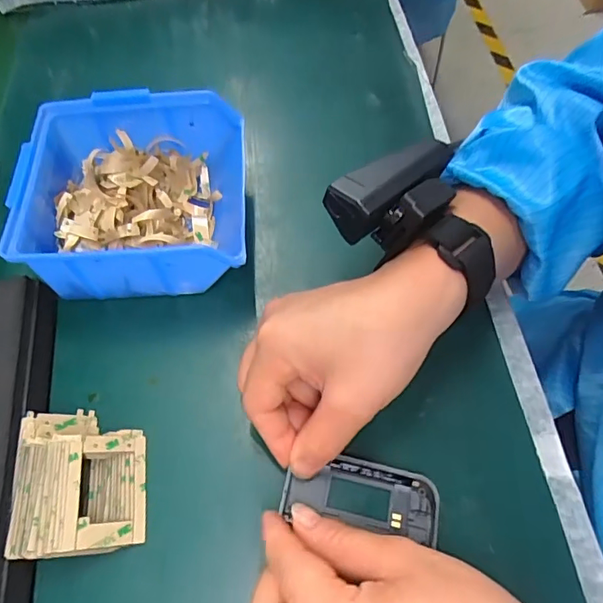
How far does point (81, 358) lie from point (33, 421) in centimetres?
4.8

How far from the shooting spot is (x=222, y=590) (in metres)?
0.243

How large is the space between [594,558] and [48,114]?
15.29 inches

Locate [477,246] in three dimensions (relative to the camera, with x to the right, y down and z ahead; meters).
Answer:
(0.086, -0.028, 0.243)

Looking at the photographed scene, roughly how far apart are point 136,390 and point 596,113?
0.292 meters

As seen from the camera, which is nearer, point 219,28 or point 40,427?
point 40,427

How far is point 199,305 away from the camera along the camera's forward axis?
0.307m

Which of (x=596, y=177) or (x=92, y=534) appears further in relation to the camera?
(x=596, y=177)

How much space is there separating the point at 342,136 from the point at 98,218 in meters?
0.200

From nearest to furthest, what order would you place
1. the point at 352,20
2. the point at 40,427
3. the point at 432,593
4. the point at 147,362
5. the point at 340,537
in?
the point at 432,593 < the point at 340,537 < the point at 40,427 < the point at 147,362 < the point at 352,20

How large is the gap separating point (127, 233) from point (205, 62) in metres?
0.239

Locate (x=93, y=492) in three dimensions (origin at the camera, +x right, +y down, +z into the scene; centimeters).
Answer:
(-11.1, 10.0, 25.5)

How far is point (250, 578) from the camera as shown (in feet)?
0.805

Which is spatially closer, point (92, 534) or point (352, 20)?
point (92, 534)

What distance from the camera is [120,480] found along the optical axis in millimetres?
257

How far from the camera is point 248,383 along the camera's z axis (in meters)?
0.237

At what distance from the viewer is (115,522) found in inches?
9.64

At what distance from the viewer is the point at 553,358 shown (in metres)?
0.374

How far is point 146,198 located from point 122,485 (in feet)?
0.583

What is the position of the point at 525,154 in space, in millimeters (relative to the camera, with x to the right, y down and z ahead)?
(115, -77, 255)

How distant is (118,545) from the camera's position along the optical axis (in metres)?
0.244

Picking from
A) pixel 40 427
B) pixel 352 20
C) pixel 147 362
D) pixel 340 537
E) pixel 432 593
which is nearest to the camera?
pixel 432 593

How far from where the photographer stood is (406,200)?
0.789 ft
